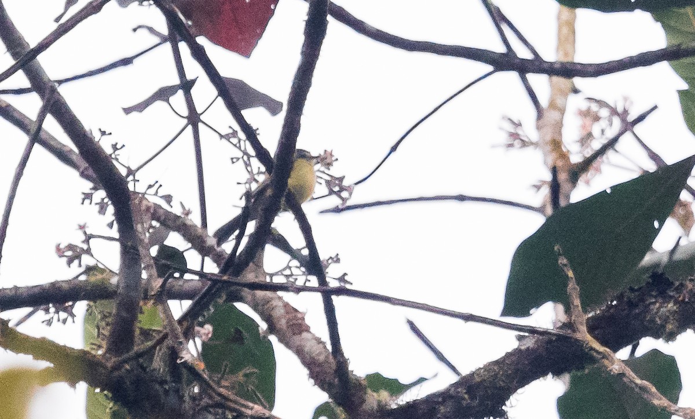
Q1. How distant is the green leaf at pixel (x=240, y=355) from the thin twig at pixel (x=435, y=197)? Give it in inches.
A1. approx. 8.9 in

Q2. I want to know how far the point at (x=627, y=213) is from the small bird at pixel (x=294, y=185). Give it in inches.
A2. approx. 11.2 in

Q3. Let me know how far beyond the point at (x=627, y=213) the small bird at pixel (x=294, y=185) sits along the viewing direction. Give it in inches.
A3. approx. 5.4 in

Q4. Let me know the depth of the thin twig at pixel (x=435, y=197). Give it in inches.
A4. approx. 33.5 in

